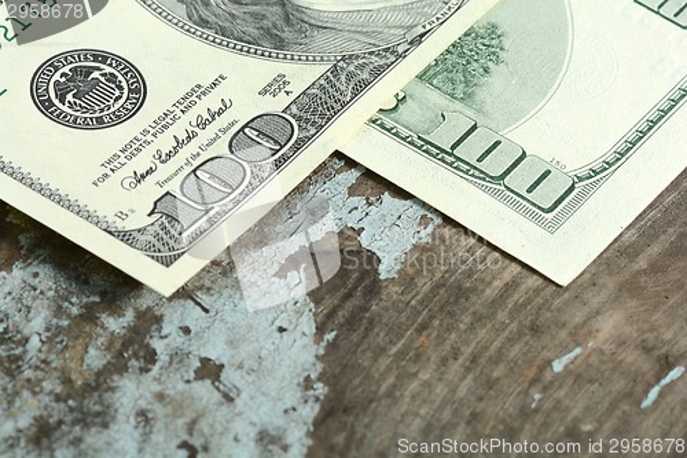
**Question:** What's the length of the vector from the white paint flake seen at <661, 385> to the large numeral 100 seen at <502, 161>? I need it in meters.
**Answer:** 0.039 m

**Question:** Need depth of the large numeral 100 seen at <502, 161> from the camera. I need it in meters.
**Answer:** 0.239 m

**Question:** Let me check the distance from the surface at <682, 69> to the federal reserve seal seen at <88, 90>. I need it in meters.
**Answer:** 0.086 m

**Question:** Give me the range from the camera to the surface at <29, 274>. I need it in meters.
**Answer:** 0.228 m

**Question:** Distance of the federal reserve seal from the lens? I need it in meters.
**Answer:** 0.243 m

